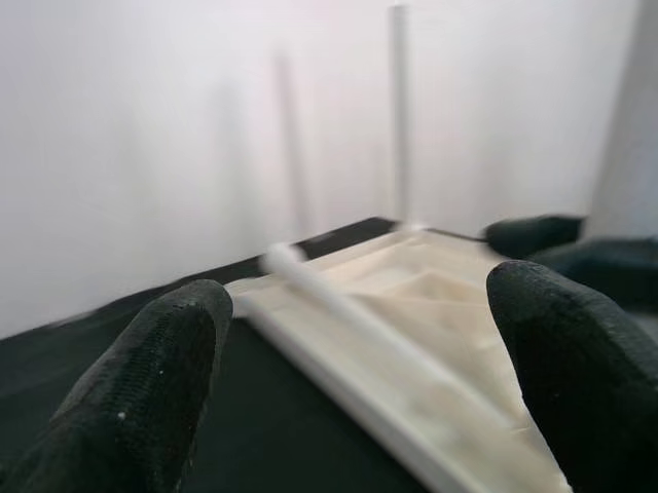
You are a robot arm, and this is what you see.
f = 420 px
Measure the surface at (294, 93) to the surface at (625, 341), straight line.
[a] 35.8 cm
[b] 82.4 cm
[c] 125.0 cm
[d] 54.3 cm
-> b
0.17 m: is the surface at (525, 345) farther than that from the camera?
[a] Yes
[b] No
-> b
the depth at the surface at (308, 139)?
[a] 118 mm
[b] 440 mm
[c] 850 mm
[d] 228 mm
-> c
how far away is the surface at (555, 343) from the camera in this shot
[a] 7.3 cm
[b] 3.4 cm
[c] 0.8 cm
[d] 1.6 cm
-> a
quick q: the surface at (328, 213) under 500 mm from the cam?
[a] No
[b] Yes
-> a
